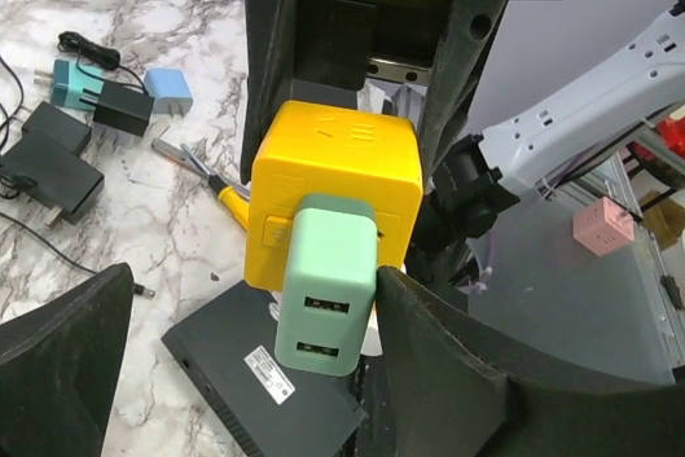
If the teal adapter located at (333, 246) and the black adapter located at (40, 167) were swept rightward together in the camera's view, which of the teal adapter located at (333, 246) or the black adapter located at (40, 167) would be at the back, liable to be bumped from behind? Answer: the black adapter
Reading this photo left to right like a line of text, which comes first, the teal adapter located at (333, 246) or the black adapter located at (40, 167)? Answer: the black adapter
Scanning this photo from bottom to top, which of the teal adapter located at (333, 246) or the black adapter located at (40, 167) do you reach last? Answer: the black adapter
Suppose you skip the black adapter located at (40, 167) except when it is farther from the camera than the teal adapter located at (333, 246). Do you skip the black adapter located at (40, 167)? Answer: no
In 'the black adapter located at (40, 167) is ___ the camera than the teal adapter located at (333, 246)', which phrase, farther from or closer to, would make the sentence right? Answer: farther from
